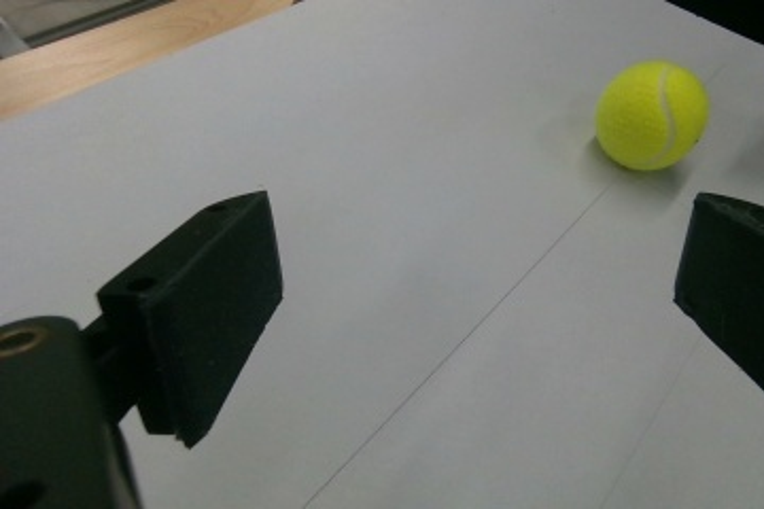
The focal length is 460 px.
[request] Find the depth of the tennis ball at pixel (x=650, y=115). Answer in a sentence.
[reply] The estimated depth of the tennis ball at pixel (x=650, y=115) from the camera is 0.267 meters.
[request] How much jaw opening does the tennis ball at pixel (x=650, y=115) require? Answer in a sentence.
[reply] The width of the tennis ball at pixel (x=650, y=115) is 0.064 meters.
